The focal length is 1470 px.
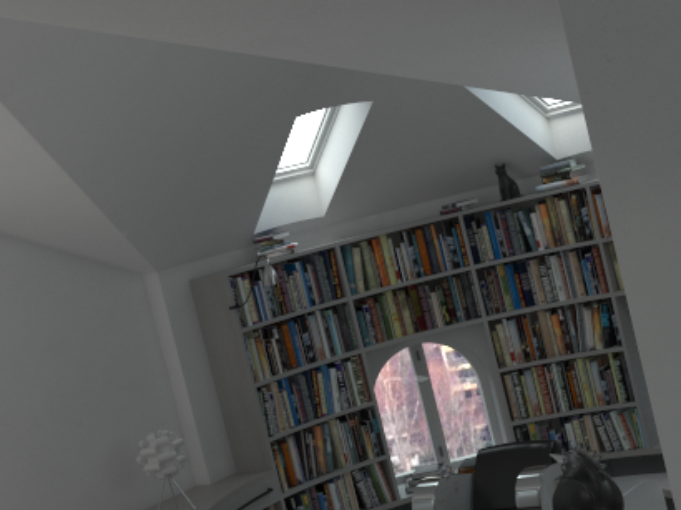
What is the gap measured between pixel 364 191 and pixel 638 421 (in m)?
2.48

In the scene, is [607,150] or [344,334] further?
[344,334]

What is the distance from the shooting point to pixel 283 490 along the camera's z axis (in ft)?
32.6

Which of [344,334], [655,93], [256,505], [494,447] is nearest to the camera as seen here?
[655,93]

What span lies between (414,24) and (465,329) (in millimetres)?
5105

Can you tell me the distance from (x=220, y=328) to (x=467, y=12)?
4477 mm

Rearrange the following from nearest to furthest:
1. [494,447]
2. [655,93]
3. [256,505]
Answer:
[655,93] → [494,447] → [256,505]

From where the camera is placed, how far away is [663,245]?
5183 millimetres

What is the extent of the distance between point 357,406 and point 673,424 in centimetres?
519

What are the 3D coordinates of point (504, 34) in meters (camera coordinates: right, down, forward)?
(0.67, -0.91, 6.08)

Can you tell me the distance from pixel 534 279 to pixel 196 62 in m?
3.56

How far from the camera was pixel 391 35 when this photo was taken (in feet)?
20.0

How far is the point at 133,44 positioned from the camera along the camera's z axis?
7277mm

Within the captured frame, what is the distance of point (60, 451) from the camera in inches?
356

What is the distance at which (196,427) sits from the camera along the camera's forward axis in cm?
984

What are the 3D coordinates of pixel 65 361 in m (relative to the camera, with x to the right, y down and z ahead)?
(-1.73, 0.67, 9.21)

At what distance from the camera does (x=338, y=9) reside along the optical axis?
5.87 meters

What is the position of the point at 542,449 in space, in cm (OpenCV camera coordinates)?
(117, 113, 859)

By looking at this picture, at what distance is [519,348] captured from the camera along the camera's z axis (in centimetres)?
1047

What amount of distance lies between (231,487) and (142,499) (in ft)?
1.93

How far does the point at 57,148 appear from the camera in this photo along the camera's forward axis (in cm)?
758

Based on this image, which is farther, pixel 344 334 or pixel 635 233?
pixel 344 334

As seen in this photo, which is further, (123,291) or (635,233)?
(123,291)
